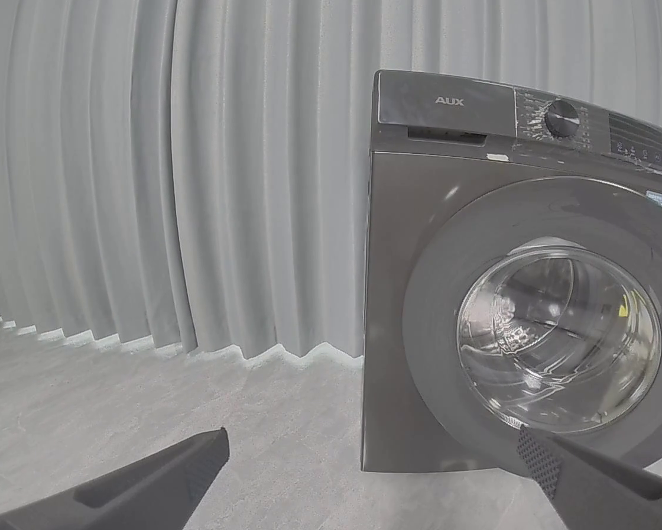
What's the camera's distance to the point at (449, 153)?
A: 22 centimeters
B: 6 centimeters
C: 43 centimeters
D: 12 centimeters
C
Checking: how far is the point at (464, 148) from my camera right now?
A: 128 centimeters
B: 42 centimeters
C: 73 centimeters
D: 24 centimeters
B
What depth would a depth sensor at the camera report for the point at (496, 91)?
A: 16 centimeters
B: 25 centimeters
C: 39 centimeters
C
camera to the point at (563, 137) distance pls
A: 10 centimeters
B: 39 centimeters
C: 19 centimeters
B
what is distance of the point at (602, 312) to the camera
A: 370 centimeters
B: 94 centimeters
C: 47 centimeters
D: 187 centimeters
C
